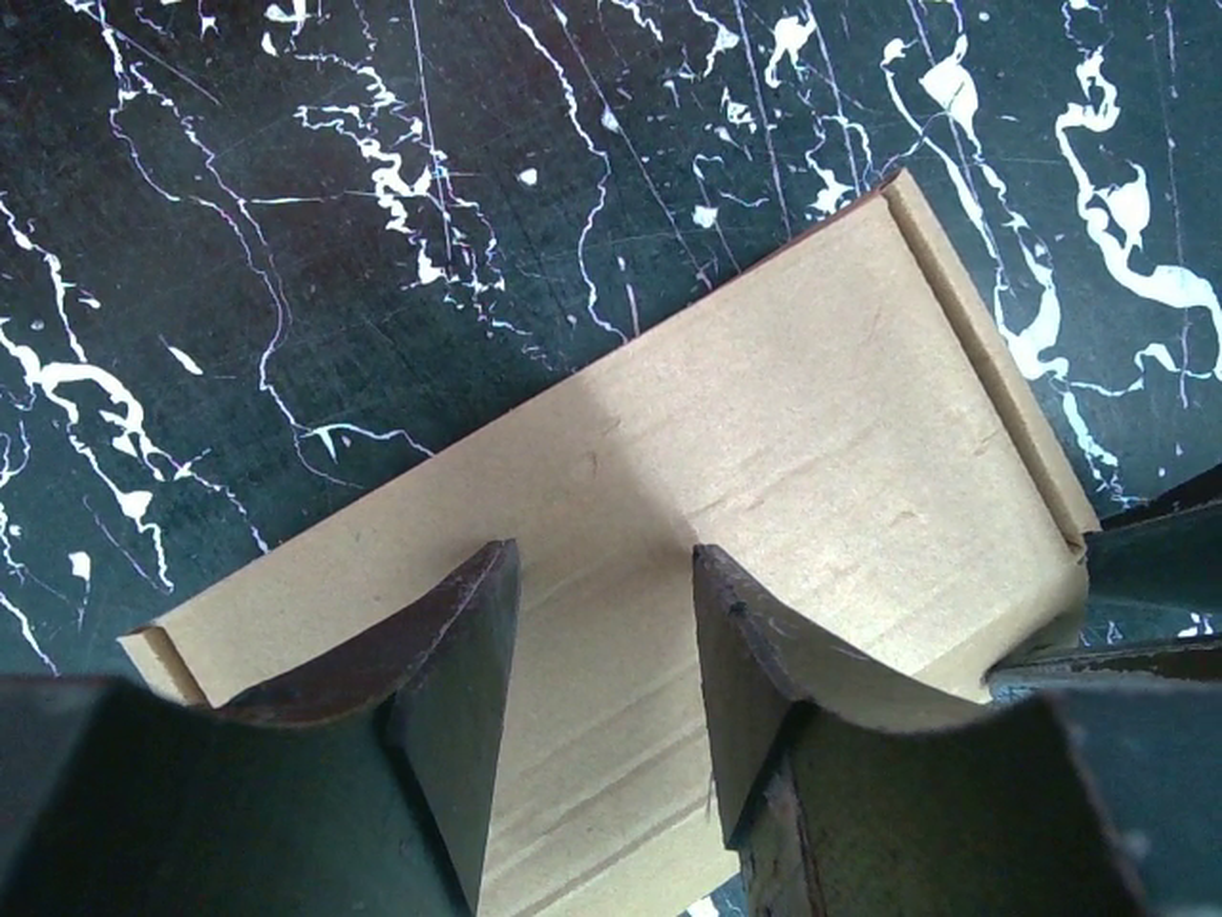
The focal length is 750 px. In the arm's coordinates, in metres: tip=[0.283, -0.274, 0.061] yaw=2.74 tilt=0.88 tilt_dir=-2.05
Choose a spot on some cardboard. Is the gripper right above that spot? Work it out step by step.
Cardboard: pixel (833, 421)
Spot straight below the gripper: (603, 561)
Gap right in the picture ≈ 0.047 m
Gap up in the picture ≈ 0.030 m
Picture right, in the arm's axes = (cos(yaw), sin(yaw)) = (cos(2.74), sin(2.74)) = (-0.920, 0.391)
Picture up, in the arm's axes = (-sin(yaw), cos(yaw)) = (-0.391, -0.920)
Move = gap right * picture right + gap up * picture up = 0.047 * (-0.920, 0.391) + 0.030 * (-0.391, -0.920) = (-0.055, -0.009) m
New position = tip + move = (0.283, -0.274) + (-0.055, -0.009) = (0.228, -0.283) m
Length of the move = sqrt((-0.055)^2 + (-0.009)^2) = 0.056 m
Lined up (within 0.02 m)? 0.056 >= 0.02, so no
